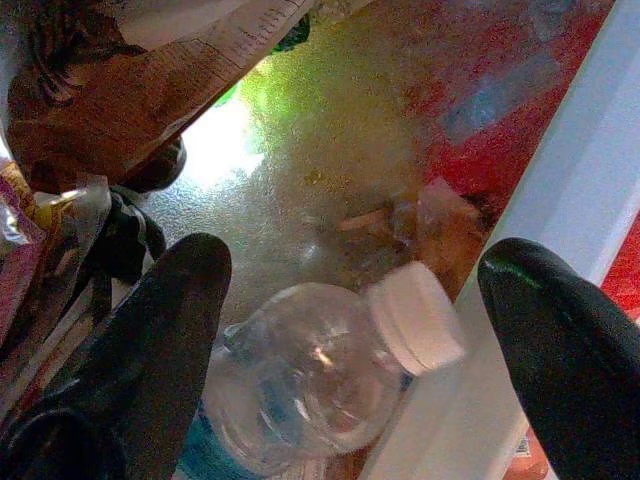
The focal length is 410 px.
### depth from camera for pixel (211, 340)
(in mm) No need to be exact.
91

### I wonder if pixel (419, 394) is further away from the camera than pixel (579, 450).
Yes

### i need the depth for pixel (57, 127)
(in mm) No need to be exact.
239

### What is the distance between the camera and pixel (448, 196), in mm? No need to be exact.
258

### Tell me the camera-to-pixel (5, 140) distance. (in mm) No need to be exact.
242

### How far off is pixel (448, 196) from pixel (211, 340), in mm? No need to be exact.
203

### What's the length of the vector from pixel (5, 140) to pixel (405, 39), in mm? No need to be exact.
268

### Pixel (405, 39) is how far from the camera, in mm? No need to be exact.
294

